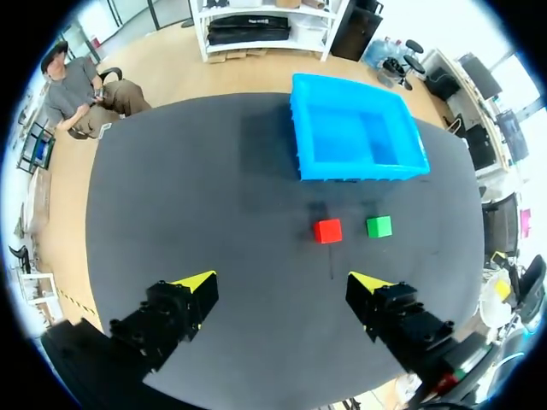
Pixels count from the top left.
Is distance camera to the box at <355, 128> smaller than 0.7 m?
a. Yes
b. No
a
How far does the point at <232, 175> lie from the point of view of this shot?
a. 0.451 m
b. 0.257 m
b
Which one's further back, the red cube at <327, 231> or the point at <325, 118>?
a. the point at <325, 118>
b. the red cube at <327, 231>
a
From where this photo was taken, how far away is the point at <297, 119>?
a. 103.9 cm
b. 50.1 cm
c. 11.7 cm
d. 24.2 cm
d
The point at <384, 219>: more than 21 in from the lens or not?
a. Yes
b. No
b
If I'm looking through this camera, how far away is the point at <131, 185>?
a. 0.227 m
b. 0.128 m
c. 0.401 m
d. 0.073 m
a
